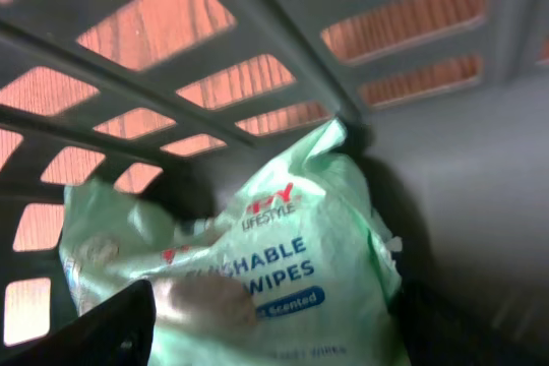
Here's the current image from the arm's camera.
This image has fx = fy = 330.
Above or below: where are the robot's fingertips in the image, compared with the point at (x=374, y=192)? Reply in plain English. In the image, the robot's fingertips are below the point at (x=374, y=192).
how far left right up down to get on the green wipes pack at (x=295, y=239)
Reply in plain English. The sideways and vertical offset from the gripper's axis to the green wipes pack at (x=295, y=239) is 0.006 m right and 0.026 m up.
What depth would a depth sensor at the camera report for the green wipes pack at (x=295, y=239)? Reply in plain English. From where the picture was taken, the green wipes pack at (x=295, y=239) is about 0.078 m away.
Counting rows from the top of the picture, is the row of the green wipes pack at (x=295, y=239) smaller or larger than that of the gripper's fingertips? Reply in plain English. The row number is smaller for the green wipes pack at (x=295, y=239).
